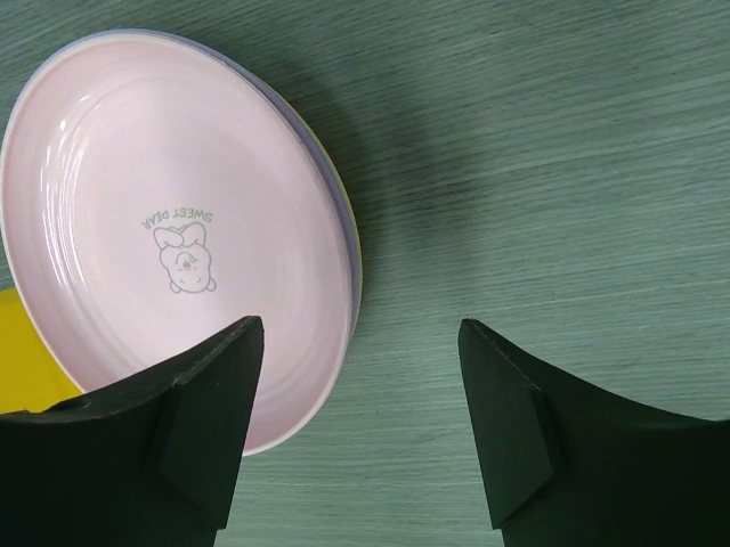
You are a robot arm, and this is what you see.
Operator: The pink plate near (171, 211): how far in front of the fingers, along the direction the hand points? In centimeters, please.
Robot: Approximately 8.5 cm
Operator: Is the gripper's aim off the pink plate by no more than 4 cm? (yes/no)
Robot: No
